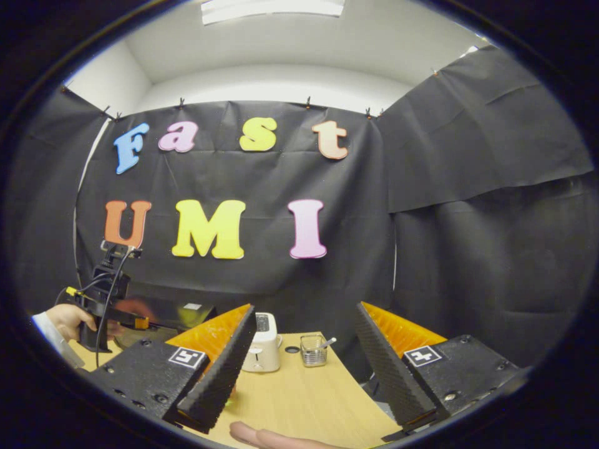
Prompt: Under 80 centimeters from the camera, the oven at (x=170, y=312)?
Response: yes

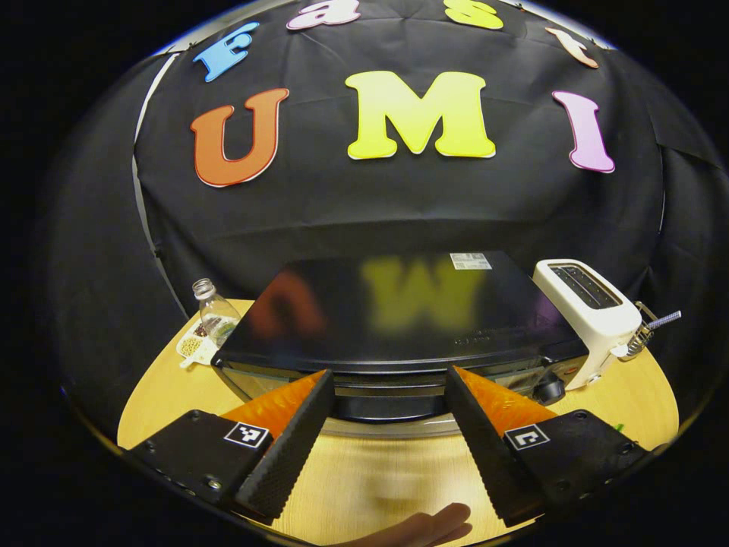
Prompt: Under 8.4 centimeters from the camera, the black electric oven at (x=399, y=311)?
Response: no

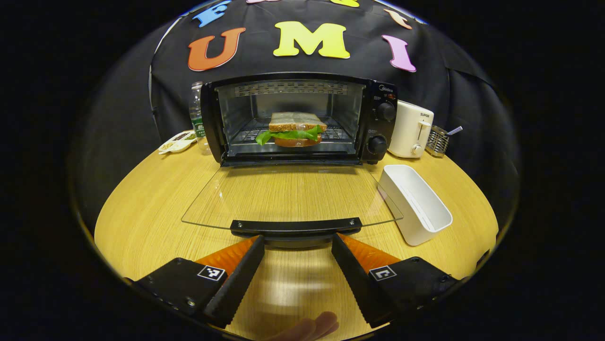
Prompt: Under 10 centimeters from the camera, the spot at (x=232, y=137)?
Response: no

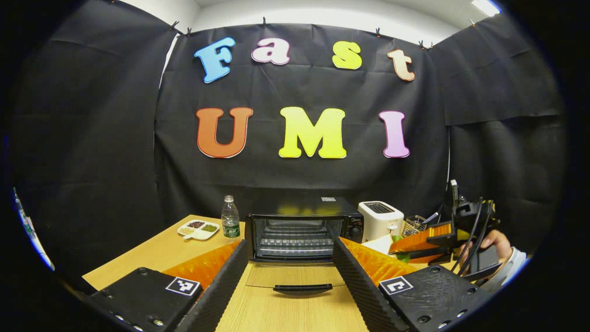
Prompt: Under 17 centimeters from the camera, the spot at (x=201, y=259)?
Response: yes

